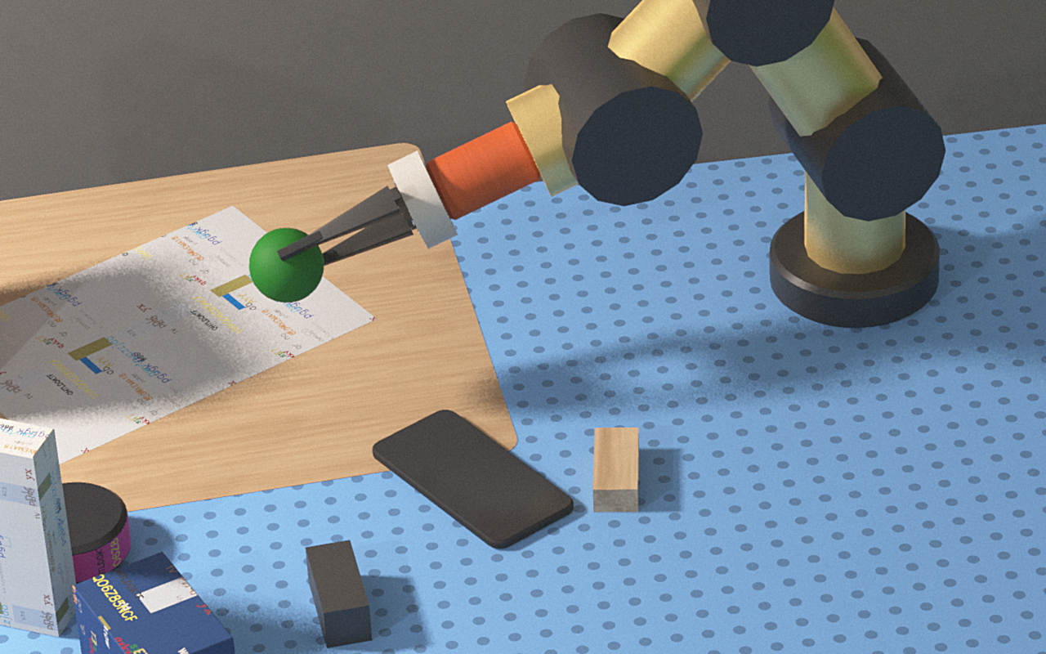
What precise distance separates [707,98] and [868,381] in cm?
70.2

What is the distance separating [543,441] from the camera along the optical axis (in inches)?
116.63

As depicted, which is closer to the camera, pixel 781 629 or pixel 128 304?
pixel 781 629

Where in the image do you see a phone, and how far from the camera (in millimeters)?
(472, 479), 2913 millimeters

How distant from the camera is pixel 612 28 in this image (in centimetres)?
292.4

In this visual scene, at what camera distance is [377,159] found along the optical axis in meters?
3.288

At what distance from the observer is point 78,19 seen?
138.04 inches

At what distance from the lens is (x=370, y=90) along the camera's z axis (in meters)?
3.595

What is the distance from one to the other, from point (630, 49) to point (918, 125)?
246 millimetres

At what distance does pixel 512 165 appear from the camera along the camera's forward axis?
290.3 cm

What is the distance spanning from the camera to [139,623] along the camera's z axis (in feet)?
8.877

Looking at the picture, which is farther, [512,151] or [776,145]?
[776,145]

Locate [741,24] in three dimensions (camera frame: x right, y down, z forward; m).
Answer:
(0.162, -0.224, 2.870)

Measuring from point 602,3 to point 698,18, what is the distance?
704mm

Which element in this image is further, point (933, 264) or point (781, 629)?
point (933, 264)

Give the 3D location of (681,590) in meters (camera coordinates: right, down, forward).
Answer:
(0.115, 0.191, 2.812)

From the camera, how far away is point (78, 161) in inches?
141.47

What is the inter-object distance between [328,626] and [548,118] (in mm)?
420
